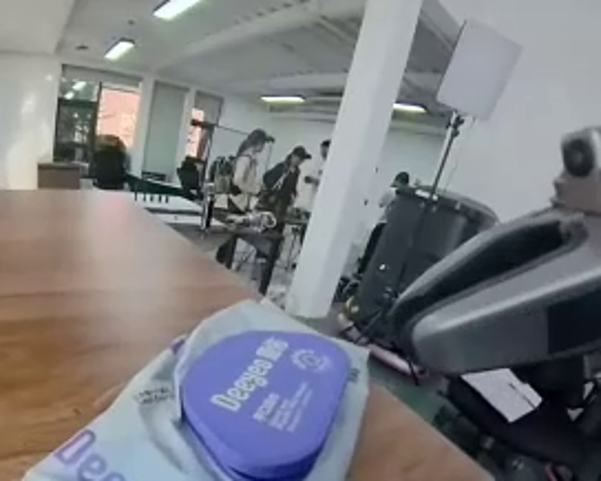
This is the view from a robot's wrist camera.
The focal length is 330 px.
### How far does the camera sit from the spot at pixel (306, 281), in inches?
94.4 in

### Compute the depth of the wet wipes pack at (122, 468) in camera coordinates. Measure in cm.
9.1 cm

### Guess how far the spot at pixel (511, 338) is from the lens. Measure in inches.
4.3 in

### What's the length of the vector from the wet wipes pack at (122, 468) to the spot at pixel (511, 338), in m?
0.153 m

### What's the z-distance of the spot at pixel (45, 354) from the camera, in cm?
17.0 cm

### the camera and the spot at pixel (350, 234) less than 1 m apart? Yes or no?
No

